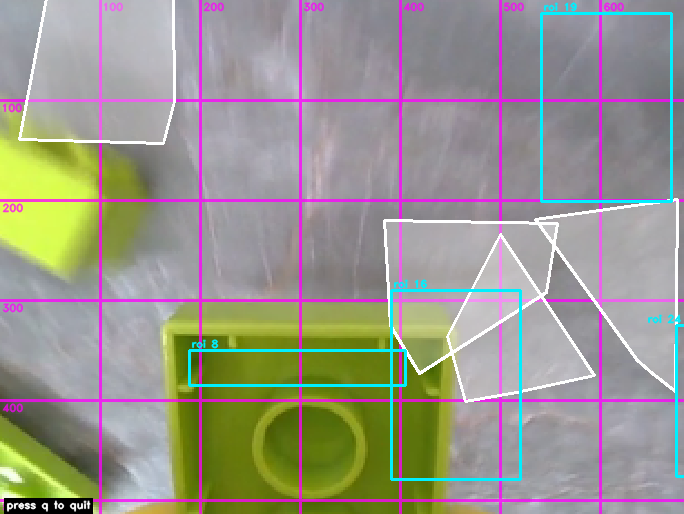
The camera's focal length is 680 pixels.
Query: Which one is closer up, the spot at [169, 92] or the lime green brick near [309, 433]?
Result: the lime green brick near [309, 433]
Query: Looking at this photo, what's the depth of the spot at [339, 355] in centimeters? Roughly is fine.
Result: 8 cm
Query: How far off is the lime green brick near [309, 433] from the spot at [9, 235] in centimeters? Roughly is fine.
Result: 8 cm
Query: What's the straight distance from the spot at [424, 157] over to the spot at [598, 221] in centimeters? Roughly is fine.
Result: 4 cm
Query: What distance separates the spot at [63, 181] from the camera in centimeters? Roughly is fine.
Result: 13 cm
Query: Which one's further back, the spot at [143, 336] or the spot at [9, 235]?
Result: the spot at [143, 336]
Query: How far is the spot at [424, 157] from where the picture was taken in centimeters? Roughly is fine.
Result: 16 cm
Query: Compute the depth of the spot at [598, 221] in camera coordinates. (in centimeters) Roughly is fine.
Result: 16 cm
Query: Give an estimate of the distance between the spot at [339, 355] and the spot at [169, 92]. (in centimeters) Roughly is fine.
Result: 10 cm
